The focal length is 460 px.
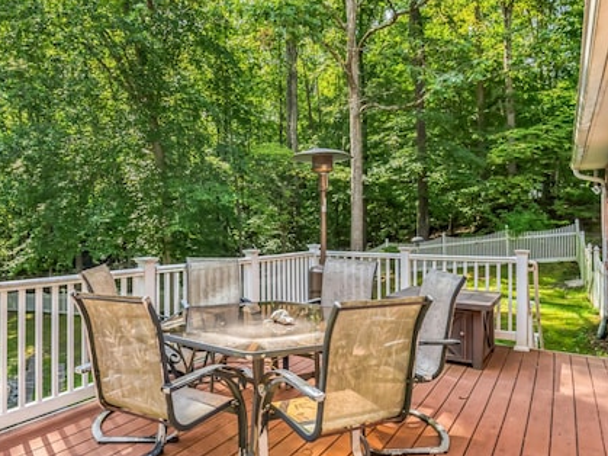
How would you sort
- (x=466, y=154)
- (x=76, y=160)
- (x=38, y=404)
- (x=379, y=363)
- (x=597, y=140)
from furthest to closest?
(x=466, y=154) → (x=76, y=160) → (x=597, y=140) → (x=38, y=404) → (x=379, y=363)

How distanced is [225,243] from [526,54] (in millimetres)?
8328

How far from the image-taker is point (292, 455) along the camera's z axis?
278 centimetres

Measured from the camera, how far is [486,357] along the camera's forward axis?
15.8ft

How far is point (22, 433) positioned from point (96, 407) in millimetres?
590

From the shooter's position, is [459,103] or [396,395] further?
[459,103]

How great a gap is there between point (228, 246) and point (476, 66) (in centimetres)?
634

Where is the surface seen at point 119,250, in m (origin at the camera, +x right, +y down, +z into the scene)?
(-3.82, 0.47, 9.19)

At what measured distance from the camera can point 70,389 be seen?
3353 millimetres

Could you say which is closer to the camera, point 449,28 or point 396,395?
point 396,395

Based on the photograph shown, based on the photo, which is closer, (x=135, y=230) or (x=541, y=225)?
(x=135, y=230)

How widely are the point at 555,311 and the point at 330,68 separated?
8.58 meters

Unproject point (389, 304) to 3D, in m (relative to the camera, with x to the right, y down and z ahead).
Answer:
(0.38, 0.34, 2.10)

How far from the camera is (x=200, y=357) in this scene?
451 cm

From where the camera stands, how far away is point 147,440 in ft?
9.33

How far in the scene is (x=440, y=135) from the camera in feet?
46.0

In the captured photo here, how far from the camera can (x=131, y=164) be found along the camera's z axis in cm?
922

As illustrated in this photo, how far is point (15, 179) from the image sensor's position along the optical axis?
27.6 feet

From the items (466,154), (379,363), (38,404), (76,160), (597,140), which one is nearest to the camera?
(379,363)

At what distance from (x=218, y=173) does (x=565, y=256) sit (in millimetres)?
10107

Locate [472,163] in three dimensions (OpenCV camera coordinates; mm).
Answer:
(4557, -1761, 13122)

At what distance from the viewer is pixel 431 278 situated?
3394 mm

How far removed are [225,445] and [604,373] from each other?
356cm
